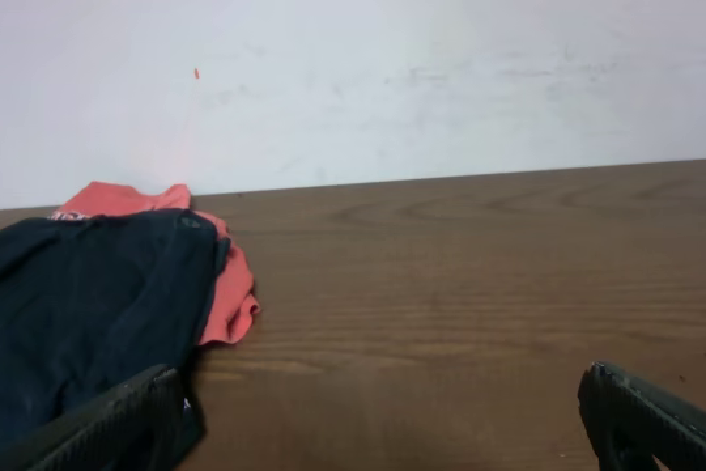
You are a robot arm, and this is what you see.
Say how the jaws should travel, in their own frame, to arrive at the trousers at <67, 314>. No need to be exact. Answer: 22 cm left; 11 cm down; 17 cm forward
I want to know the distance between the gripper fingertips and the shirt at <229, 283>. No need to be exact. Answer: ~32 cm
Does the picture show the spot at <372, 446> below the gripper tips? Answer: yes
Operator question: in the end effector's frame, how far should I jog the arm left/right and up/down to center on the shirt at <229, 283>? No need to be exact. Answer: 14 cm left; 14 cm down
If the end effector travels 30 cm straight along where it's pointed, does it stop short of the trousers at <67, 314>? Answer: no
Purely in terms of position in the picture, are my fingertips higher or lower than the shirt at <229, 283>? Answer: lower
